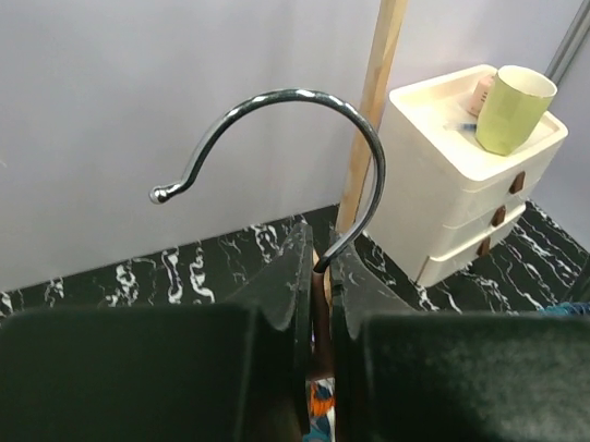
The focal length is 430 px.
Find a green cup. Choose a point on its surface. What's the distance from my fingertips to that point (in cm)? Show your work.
Where the fingertips would meet: at (325, 239), depth: about 14.9 cm
Green cup: at (515, 110), depth: about 58.1 cm
Ahead = object depth - fingertip depth = 58.1 - 14.9 = 43.2 cm
Right of the fingertips: about 25.5 cm
Down from the fingertips: about -12.1 cm
Straight-line distance = sqrt(ahead^2 + right^2 + down^2) = sqrt(43.2^2 + 25.5^2 + (-12.1)^2) = 51.6 cm
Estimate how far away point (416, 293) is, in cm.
73.2
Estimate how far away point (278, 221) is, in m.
0.805
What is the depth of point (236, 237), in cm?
76.2
